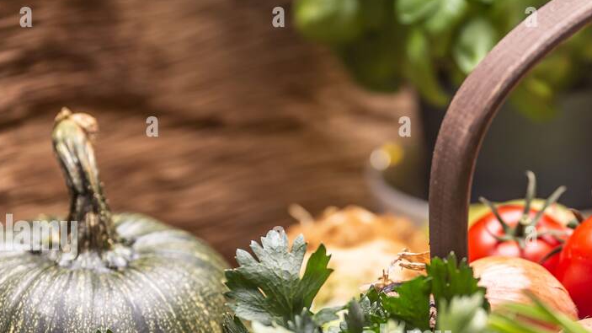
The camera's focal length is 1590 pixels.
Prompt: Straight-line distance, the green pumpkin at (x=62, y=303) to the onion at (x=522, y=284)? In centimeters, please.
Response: 26.4

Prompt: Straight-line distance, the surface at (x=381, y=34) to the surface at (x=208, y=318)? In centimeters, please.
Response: 36.0

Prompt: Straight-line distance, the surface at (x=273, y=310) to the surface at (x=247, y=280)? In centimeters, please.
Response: 2.0

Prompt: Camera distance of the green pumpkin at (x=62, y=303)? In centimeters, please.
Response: 88.7

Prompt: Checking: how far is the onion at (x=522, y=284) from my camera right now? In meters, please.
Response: 0.805

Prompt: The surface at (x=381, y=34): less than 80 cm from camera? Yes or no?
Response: No

